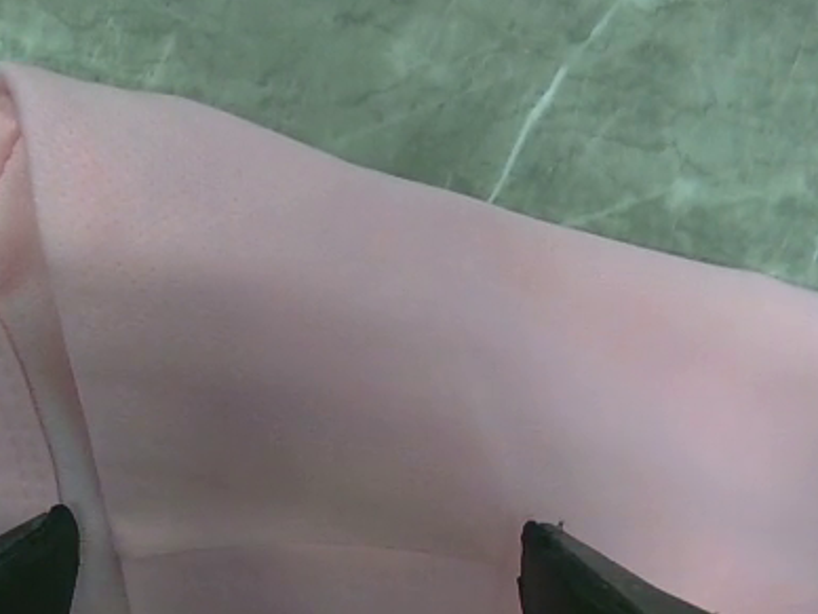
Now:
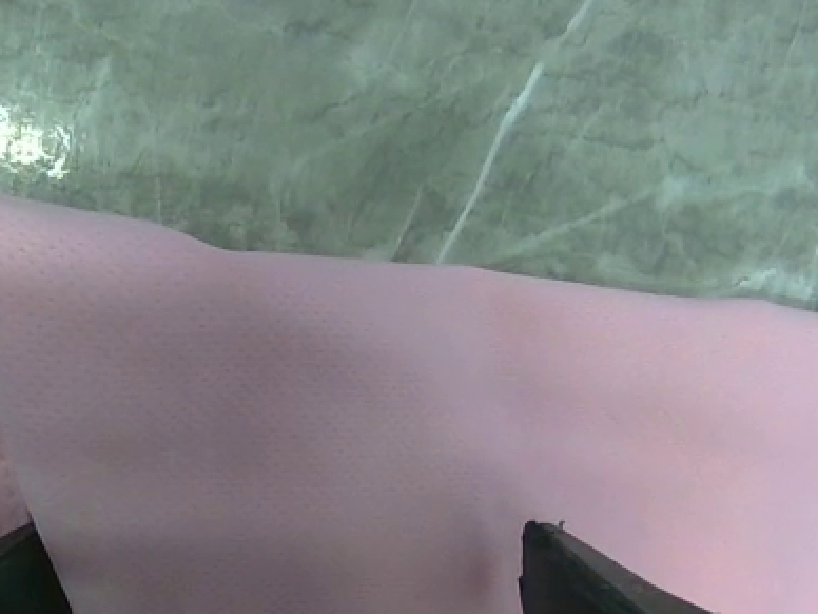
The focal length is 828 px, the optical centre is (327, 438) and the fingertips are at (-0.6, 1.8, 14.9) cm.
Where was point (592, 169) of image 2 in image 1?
[609, 166]
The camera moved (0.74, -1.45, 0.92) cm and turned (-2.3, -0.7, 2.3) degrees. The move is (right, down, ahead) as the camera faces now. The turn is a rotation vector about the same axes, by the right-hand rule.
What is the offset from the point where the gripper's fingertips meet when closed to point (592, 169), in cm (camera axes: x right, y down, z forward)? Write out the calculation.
Match in image 1: (609, 166)
Lens distortion: small
Corrected for the turn = (609, 166) rotated by (2.3, 0.7, -2.3) degrees = (612, 116)
Disparity in y = 116 - 169 = -53 px
Pixels from centre = 116 - 438 = -322 px
Depth = (focal length × move down - pixels from centre × move ahead) / disparity = (828 × (-1.45) - (-322) × 0.92) / (-53) = (-1200.6 - (-296.24)) / (-53) = -904.36 / (-53) = 17.1 cm
Right of the camera = (x - centre x) × depth / focal length = (592 - 327) × 17.1 / 828 = 5.5 cm
Down from the camera = (y - centre y) × depth / focal length = (169 - 438) × 17.1 / 828 = -5.6 cm
From the fingertips = (right, down, depth) - fingertips = (5.5, -5.6, 17.1) - (-0.6, 1.8, 14.9) = (6.1, -7.4, 2.2) cm
Between the fingers? no
